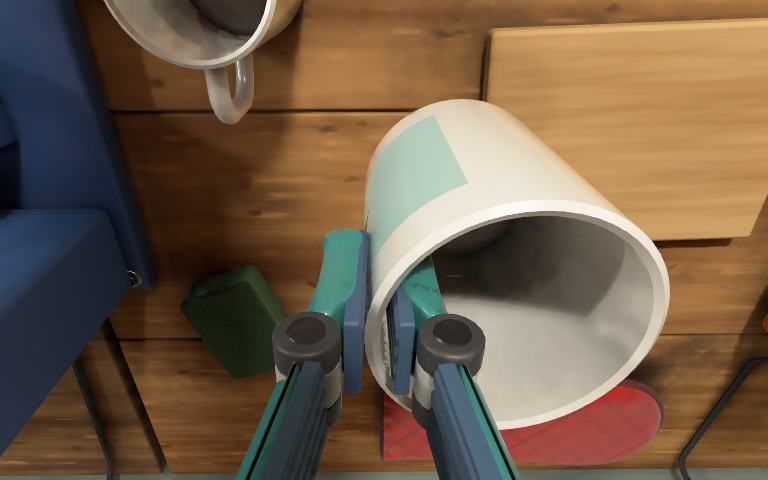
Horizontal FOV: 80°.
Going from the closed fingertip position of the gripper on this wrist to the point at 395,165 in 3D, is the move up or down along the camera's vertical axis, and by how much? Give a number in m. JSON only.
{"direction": "up", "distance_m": 0.039}

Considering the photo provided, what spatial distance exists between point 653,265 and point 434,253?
11.1 cm

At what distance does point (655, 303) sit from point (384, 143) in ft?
0.35

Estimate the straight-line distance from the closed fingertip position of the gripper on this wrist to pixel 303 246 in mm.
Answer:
257

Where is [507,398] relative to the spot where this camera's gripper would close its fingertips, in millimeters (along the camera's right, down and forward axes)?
(42, 36, 11)

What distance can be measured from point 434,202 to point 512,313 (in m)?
0.08

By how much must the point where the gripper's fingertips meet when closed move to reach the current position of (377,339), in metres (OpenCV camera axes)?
(0.000, 0.011, -0.017)

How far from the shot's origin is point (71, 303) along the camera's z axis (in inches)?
11.72

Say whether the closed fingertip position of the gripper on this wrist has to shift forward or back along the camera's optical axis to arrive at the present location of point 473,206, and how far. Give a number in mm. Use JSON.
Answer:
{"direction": "back", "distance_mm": 32}

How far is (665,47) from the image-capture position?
0.29 meters

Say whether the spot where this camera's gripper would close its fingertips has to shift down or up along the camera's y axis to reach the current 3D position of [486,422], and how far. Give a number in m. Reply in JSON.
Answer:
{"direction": "down", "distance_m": 0.019}

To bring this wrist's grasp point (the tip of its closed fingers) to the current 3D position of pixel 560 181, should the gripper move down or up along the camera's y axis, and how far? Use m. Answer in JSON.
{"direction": "up", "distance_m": 0.029}

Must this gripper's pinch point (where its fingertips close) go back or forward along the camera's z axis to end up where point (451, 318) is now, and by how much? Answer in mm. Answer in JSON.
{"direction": "back", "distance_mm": 30}

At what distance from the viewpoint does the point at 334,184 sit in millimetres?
356

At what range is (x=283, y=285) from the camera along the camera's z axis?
405 millimetres

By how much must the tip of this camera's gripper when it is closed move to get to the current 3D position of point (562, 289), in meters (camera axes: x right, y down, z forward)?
(0.066, 0.003, 0.028)

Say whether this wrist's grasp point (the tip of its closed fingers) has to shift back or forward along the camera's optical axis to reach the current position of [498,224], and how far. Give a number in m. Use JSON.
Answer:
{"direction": "forward", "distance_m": 0.072}

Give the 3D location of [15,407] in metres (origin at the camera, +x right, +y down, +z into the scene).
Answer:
(-0.202, 0.092, 0.252)

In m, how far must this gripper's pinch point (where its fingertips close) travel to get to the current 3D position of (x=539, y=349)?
0.06

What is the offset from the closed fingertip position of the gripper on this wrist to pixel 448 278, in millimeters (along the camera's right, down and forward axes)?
(30, 2, 64)
